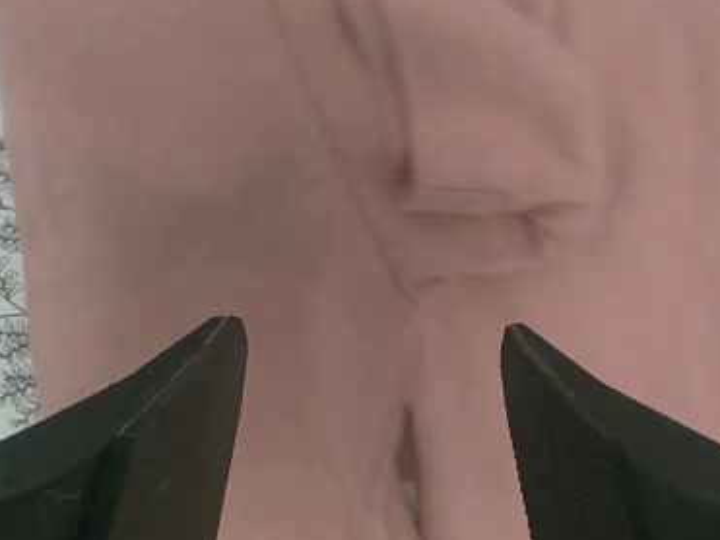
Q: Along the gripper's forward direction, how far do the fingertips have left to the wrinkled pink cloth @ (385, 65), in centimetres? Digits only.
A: 9.2
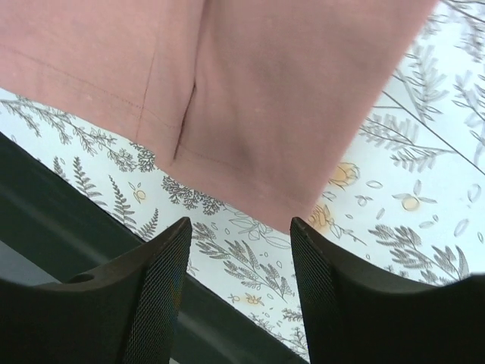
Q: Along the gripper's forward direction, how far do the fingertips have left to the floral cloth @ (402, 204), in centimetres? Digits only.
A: 2.9
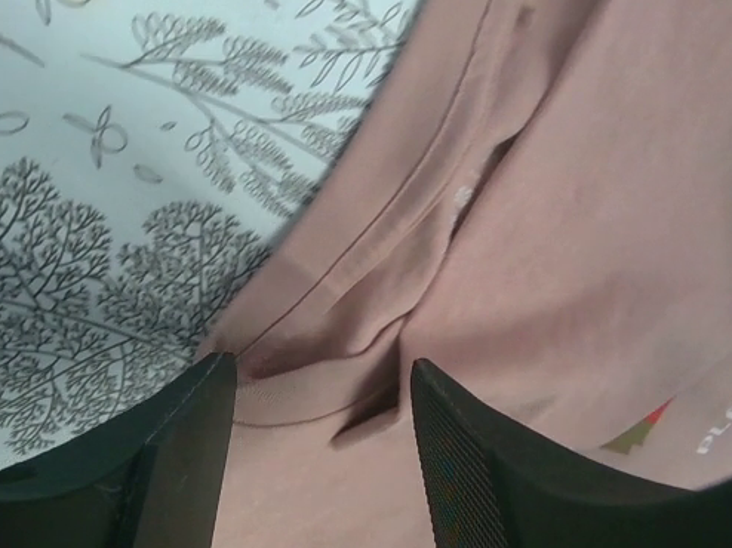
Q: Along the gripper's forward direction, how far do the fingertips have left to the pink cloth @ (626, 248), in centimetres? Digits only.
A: 6.7
